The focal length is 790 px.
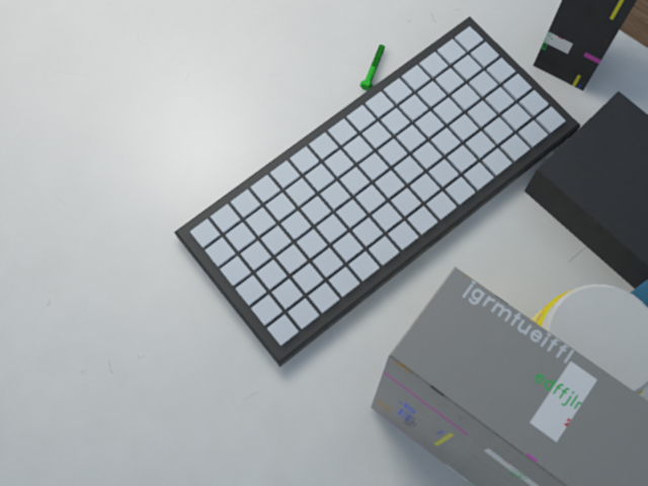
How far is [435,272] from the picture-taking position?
596 mm

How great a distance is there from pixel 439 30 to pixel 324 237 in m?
0.212

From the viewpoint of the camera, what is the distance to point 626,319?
1.477ft

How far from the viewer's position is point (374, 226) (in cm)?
59.1

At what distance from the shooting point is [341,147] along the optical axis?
61.5cm

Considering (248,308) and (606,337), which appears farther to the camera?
(248,308)

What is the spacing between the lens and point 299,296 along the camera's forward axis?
57.4 centimetres

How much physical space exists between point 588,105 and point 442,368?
0.356m

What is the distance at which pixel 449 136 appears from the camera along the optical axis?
2.014 feet

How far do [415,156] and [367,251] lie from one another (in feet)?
0.280

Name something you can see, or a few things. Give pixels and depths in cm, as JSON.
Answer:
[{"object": "bolt", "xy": [373, 69], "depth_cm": 64.4}, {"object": "keyboard", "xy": [374, 187], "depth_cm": 60.1}]

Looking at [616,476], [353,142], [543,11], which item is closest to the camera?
[616,476]

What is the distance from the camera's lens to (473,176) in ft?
1.977

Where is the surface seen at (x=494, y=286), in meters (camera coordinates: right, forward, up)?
(0.128, 0.592, -0.032)

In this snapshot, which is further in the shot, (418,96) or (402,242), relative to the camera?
(418,96)

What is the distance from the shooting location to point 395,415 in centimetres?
51.7

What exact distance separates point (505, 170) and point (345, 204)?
12.6 cm

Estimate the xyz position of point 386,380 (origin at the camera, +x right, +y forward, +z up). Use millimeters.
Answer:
(34, 431, -75)
